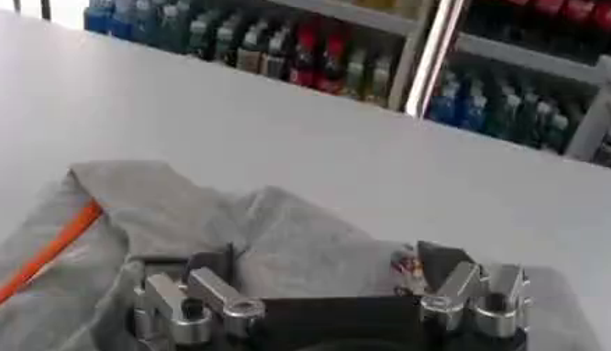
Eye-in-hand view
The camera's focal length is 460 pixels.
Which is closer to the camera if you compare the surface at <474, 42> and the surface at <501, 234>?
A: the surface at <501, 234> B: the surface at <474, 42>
A: the surface at <501, 234>
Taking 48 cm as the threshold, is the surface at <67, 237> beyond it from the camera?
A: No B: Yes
A: No
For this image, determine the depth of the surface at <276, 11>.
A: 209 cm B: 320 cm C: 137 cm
C: 137 cm
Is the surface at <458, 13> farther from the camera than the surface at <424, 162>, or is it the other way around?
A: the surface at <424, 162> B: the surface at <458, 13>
B: the surface at <458, 13>
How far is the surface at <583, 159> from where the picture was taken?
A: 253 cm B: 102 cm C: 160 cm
B: 102 cm
